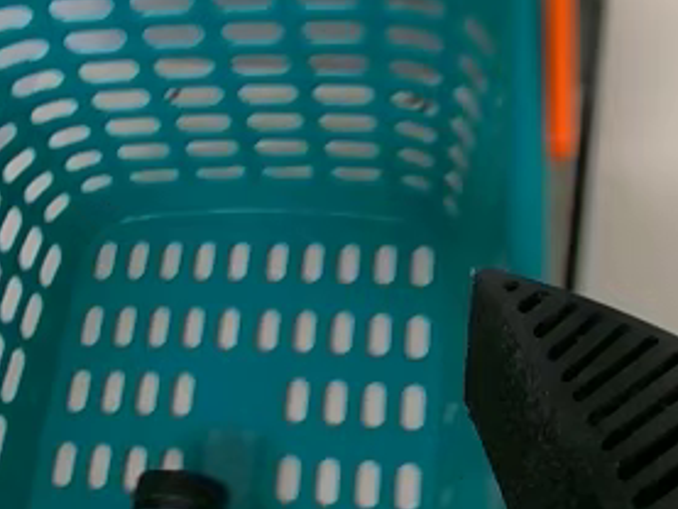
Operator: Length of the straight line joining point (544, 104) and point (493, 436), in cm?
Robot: 14.9 cm
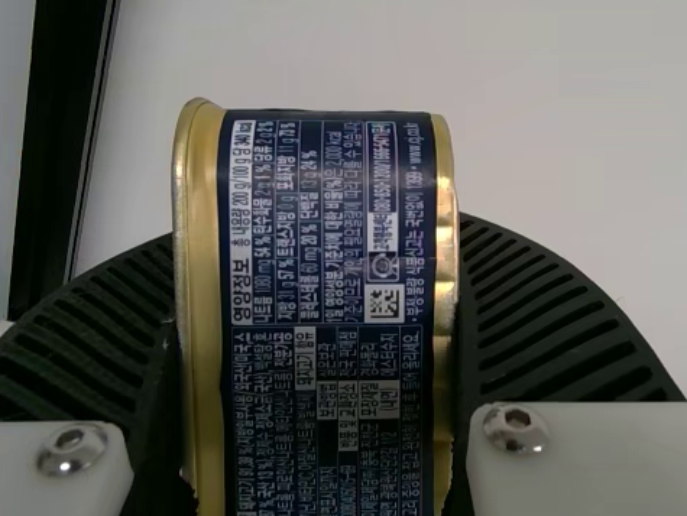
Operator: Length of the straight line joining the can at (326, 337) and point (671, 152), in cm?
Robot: 49.7 cm
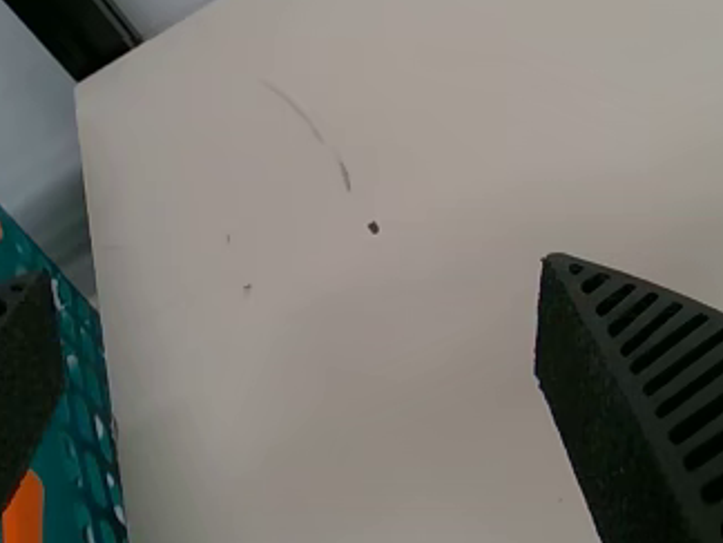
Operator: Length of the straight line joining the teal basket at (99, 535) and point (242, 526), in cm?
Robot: 5.0 cm
